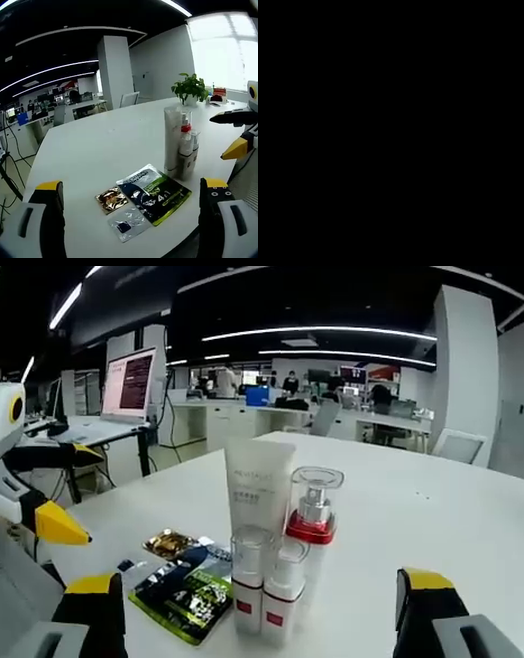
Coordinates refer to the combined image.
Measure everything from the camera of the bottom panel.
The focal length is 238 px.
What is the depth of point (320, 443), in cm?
104.9
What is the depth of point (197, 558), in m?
0.310
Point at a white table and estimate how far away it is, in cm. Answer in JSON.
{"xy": [441, 526], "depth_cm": 37.3}
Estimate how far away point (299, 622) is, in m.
0.215
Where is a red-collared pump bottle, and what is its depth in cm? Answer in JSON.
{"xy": [310, 526], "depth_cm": 17.2}
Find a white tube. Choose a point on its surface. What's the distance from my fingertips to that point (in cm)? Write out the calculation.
Where the fingertips would meet: at (278, 567), depth ≈ 12.8 cm
White tube: at (258, 495), depth ≈ 18.5 cm
Forward = object depth - fingertip depth = 18.5 - 12.8 = 5.7 cm
Right of the fingertips ≈ -1.2 cm
Down from the fingertips ≈ -3.6 cm
Straight-line distance = √(forward² + right² + down²) = √(5.7² + (-1.2)² + (-3.6)²) = 6.8 cm
